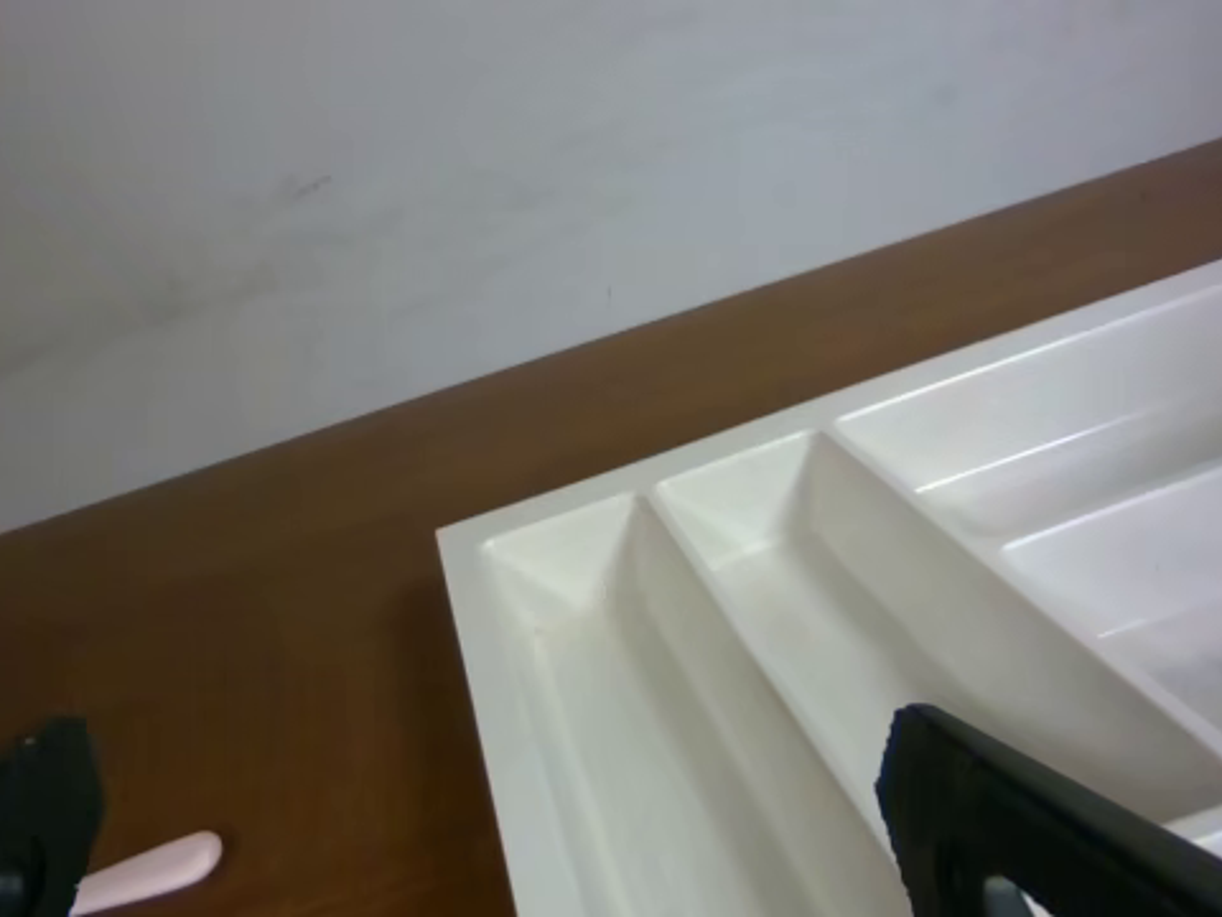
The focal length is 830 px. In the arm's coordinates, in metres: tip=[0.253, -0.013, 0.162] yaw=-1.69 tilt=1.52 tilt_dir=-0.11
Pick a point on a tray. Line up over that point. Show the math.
Tray: at (762, 538)
Going straight down, the gripper lands: below the image
Gap right in the image ≈ 0.078 m
Gap up in the image ≈ 0.245 m
Image right, in the arm's axes = (cos(yaw), sin(yaw)) = (cos(-1.69), sin(-1.69)) = (-0.119, -0.993)
Image up, in the arm's axes = (-sin(yaw), cos(yaw)) = (0.993, -0.119)
Move = gap right × image right + gap up × image up = 0.078 × (-0.119, -0.993) + 0.245 × (0.993, -0.119) = (0.234, -0.107) m
New position = tip + move = (0.253, -0.013) + (0.234, -0.107) = (0.487, -0.120) m
Length of the move = √(0.234² + (-0.107)²) = 0.257 m
Lined up before the move (within 0.02 m)? 0.257 ≥ 0.02, so no
